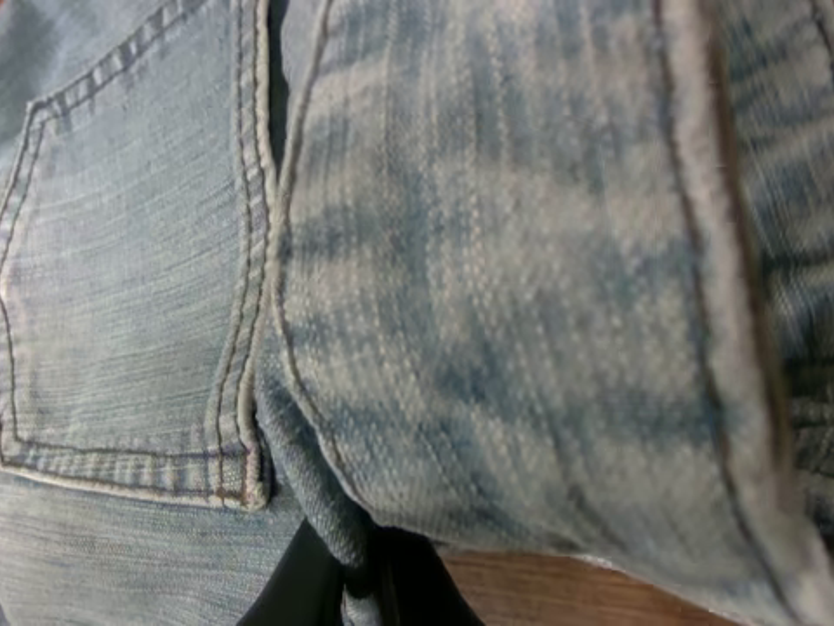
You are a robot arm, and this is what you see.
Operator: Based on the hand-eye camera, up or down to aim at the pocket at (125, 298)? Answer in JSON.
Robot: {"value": "up"}
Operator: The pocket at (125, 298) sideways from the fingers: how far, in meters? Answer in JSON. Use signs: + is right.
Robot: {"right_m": -0.066}
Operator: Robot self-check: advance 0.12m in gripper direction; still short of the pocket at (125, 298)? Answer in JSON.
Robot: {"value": false}
